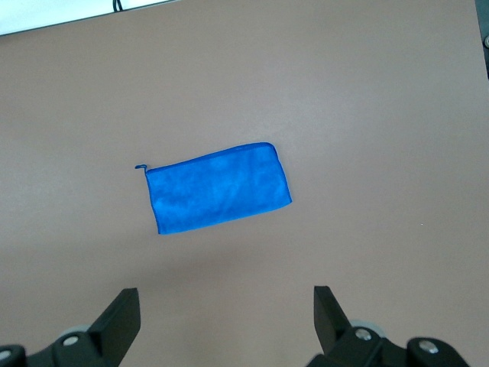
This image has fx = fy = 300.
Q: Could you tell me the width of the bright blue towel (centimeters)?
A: 14.9
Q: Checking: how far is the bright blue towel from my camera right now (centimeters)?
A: 64.3
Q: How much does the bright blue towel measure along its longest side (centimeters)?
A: 29.6
